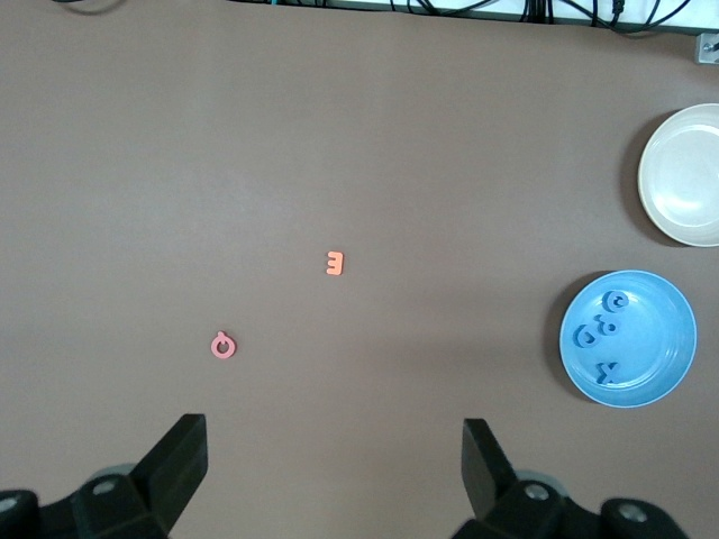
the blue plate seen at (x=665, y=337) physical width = 20.0 cm
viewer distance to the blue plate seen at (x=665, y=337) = 63.4 cm
